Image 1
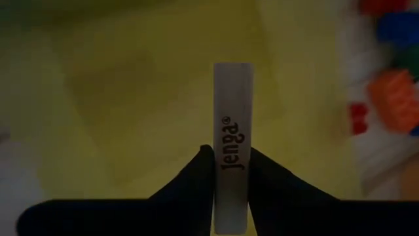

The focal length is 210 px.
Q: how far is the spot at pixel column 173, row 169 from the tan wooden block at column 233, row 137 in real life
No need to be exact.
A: The distance of the tan wooden block at column 233, row 137 from the spot at pixel column 173, row 169 is about 5 in.
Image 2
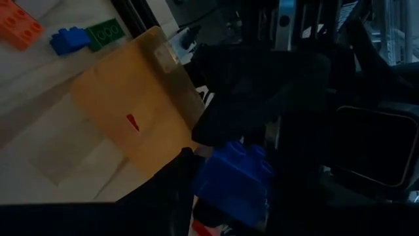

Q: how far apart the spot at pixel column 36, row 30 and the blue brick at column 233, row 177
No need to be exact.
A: Measured point to point, the spot at pixel column 36, row 30 and the blue brick at column 233, row 177 are 11 in apart.
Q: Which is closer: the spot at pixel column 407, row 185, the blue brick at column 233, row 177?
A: Between the spot at pixel column 407, row 185 and the blue brick at column 233, row 177, the lens is nearest to the blue brick at column 233, row 177.
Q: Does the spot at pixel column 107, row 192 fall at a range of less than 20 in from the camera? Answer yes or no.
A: yes
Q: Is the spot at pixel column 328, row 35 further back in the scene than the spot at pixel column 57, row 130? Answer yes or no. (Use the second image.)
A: no
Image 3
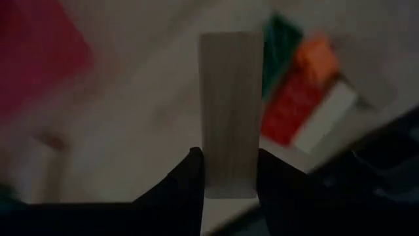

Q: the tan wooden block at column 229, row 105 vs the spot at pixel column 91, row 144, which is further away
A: Between the tan wooden block at column 229, row 105 and the spot at pixel column 91, row 144, the greater distance from the camera belongs to the spot at pixel column 91, row 144.
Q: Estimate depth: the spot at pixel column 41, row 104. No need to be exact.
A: The range from the camera to the spot at pixel column 41, row 104 is 9 in.
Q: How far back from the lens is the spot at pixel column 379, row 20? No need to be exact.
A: The image puts the spot at pixel column 379, row 20 at a depth of 8 in.
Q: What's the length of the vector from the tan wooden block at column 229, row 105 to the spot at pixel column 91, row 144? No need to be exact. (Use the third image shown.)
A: The tan wooden block at column 229, row 105 and the spot at pixel column 91, row 144 sit about 8 in from each other.
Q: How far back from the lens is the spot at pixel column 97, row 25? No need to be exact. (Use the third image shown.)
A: The estimated depth of the spot at pixel column 97, row 25 from the camera is 8 in.
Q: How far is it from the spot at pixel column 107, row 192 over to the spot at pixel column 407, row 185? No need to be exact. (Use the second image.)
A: Between the spot at pixel column 107, row 192 and the spot at pixel column 407, row 185, the distance is 13 in.
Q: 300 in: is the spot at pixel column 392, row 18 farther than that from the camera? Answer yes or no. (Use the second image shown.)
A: no
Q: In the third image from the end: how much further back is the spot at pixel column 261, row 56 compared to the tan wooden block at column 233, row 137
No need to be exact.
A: The depth gap between the tan wooden block at column 233, row 137 and the farther spot at pixel column 261, row 56 is 4 in.
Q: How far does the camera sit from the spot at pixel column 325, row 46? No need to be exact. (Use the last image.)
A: Measured from the camera, the spot at pixel column 325, row 46 is 7 in away.
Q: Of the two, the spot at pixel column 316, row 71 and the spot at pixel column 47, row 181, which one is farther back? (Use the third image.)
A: Between the spot at pixel column 47, row 181 and the spot at pixel column 316, row 71, the one that lies farther from the camera is the spot at pixel column 47, row 181.
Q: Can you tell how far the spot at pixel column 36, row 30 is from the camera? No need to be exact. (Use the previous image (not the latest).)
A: The estimated depth of the spot at pixel column 36, row 30 from the camera is 10 in.
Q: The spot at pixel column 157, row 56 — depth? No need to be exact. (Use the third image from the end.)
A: Seen from the camera, the spot at pixel column 157, row 56 lies at a depth of 7 in.
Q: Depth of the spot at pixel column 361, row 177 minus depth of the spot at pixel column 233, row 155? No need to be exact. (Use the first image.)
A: Measured from the camera, the spot at pixel column 361, row 177 sits behind the spot at pixel column 233, row 155 by 6 in.
